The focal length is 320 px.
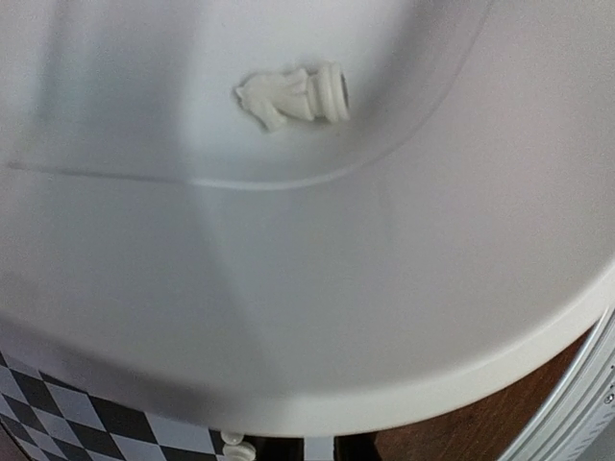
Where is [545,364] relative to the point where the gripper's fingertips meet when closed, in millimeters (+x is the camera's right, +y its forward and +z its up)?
(128, 49, -17)

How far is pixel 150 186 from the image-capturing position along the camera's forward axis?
0.07 metres

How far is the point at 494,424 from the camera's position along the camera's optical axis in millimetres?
159

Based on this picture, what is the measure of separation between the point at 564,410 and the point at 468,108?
0.23 m

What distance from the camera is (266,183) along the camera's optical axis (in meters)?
0.08

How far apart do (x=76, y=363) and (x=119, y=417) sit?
140 millimetres

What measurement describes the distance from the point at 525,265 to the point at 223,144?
8.5 cm

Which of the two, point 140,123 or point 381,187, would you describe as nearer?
point 381,187

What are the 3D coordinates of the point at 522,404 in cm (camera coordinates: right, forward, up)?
(12.7, 15.4, -10.1)

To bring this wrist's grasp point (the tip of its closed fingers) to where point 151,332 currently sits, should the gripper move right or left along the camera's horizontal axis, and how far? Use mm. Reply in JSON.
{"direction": "left", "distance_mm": 21}

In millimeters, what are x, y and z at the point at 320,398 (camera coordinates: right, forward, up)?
(1, 32, -17)

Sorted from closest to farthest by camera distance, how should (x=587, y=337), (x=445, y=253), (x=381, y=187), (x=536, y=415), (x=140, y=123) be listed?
(x=445, y=253) → (x=381, y=187) → (x=140, y=123) → (x=587, y=337) → (x=536, y=415)

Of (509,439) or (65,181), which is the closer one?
(65,181)

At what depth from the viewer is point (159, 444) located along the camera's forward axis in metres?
0.13

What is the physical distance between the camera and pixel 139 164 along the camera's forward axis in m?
0.08

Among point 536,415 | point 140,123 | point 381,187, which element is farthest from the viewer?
point 536,415

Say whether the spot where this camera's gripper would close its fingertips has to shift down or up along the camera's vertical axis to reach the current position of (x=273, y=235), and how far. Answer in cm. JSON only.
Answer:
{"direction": "up", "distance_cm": 5.4}

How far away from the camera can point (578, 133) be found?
3.8 cm

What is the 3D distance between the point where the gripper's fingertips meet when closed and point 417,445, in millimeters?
114

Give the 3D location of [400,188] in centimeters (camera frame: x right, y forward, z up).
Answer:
(1.8, 6.6, 1.1)

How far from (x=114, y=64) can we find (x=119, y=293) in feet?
0.29

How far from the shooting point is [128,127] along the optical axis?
90mm

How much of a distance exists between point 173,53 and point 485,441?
10.31 inches

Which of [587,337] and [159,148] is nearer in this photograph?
[159,148]

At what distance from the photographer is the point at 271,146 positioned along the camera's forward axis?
93mm

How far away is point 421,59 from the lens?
3.21 inches

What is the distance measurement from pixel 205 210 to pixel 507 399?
18.7cm
